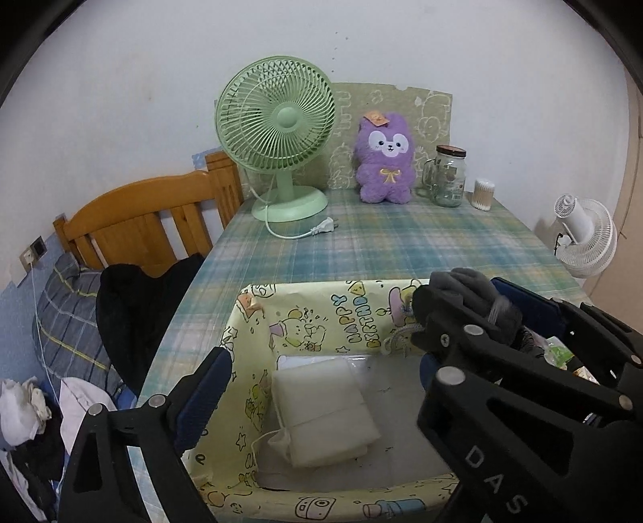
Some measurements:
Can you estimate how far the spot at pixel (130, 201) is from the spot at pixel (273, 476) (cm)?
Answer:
roughly 81.1 centimeters
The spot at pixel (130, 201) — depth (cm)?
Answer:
roughly 56.6 centimeters
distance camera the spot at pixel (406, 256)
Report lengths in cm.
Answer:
roughly 37.3 centimeters
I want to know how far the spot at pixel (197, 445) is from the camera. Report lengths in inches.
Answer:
roughly 3.7 inches
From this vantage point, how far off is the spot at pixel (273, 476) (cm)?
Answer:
roughly 14.4 centimeters
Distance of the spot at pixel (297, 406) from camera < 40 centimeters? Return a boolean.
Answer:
true
